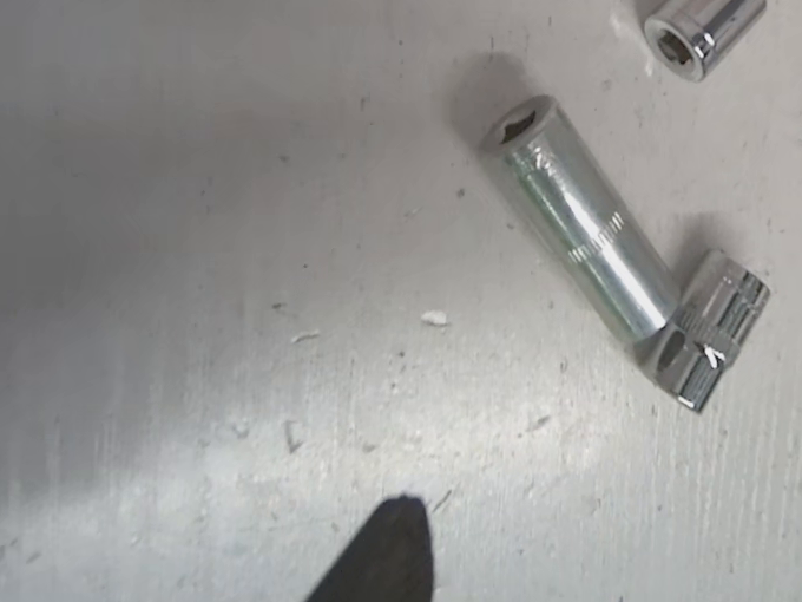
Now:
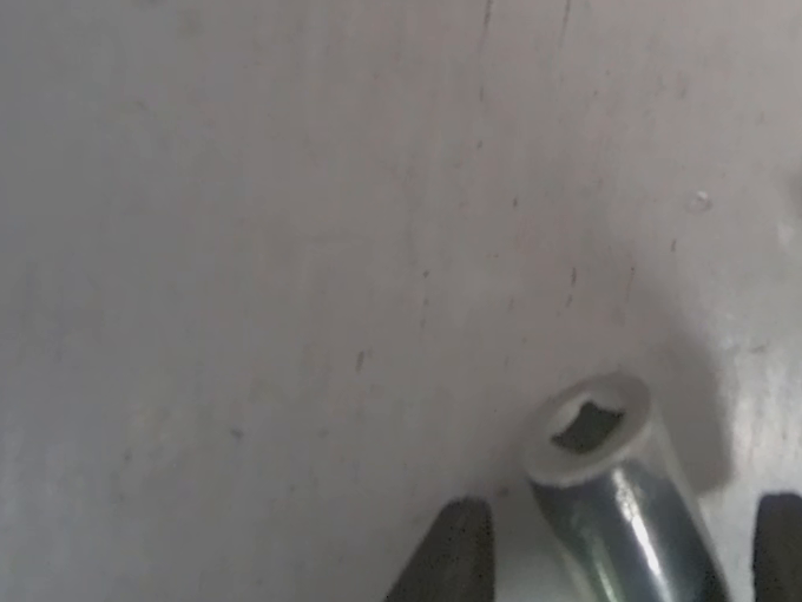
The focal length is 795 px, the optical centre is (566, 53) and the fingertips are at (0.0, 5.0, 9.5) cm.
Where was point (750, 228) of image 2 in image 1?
[594, 9]
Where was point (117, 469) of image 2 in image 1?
[203, 188]
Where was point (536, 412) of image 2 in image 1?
[478, 139]
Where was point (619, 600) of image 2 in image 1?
[564, 223]
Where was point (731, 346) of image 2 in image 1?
[591, 86]
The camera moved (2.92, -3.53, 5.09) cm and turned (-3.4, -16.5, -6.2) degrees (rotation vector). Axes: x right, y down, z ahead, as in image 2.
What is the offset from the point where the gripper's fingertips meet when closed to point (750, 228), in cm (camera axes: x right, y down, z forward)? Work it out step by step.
Same point in image 1: (594, 9)
Lens distortion: small
With the camera's turn undone = (594, 9) rotated by (3.4, 16.5, 6.2) degrees = (840, -26)
Disparity in y = -26 - 228 = -254 px
Pixels from centre = -26 - 53 = -79 px
Depth = (focal length · move down - pixels from centre · move ahead) / disparity = (795 · (-3.53) - (-79) · 5.09) / (-254) = (-2806.35 - (-402.11)) / (-254) = -2404.24 / (-254) = 9.5 cm
Right of the camera ≈ 2.2 cm
Down from the camera ≈ 1.9 cm
Offset = (right, down, depth) - fingertips = (2.2, 1.9, 9.5) - (0.0, 5.0, 9.5) = (2.2, -3.1, 0.0) cm
Between the fingers? no
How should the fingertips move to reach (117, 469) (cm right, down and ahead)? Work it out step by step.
Same point in image 1: (203, 188)
Lens distortion: small
With the camera's turn undone = (203, 188) rotated by (3.4, 16.5, 6.2) degrees = (446, 106)
Disparity in y = 106 - 469 = -363 px
Pixels from centre = 106 - 53 = 53 px
Depth = (focal length · move down - pixels from centre · move ahead) / disparity = (795 · (-3.53) - 53 · 5.09) / (-363) = (-2806.35 - 269.77) / (-363) = -3076.12 / (-363) = 8.5 cm
Right of the camera ≈ -4.8 cm
Down from the camera ≈ 4.2 cm
Offset = (right, down, depth) - fingertips = (-4.8, 4.2, 8.5) - (0.0, 5.0, 9.5) = (-4.8, -0.8, -1.0) cm
Between the fingers? maybe
